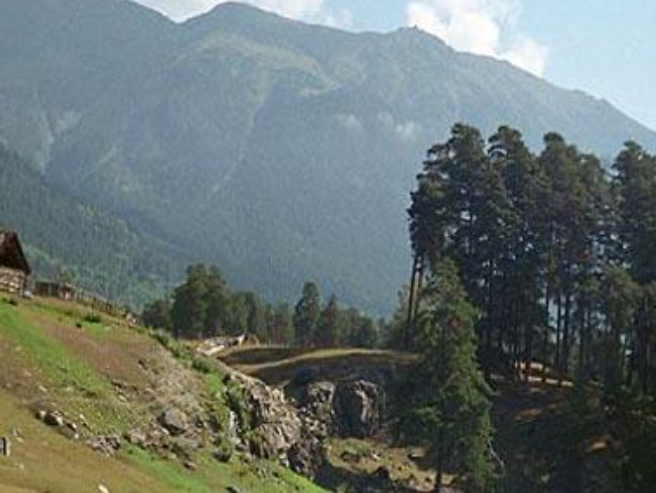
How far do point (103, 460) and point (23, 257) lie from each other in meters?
32.2

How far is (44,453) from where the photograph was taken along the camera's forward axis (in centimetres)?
4397

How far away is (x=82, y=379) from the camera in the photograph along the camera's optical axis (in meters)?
56.5

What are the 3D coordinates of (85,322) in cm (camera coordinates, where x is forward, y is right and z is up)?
(6778, -1579, -501)

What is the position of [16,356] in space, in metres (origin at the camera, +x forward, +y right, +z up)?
(54.76, -16.40, -5.88)

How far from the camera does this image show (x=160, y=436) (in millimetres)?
55739

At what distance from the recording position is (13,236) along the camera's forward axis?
73.6m

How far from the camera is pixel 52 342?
194 ft

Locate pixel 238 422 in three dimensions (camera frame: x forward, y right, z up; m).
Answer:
(66.61, -5.82, -11.53)

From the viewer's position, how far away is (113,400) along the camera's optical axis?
56.4m

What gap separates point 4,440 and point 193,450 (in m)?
16.4

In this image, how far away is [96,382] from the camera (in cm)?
5713

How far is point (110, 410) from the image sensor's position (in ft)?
180

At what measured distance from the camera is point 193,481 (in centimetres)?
5188

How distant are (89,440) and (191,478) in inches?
234
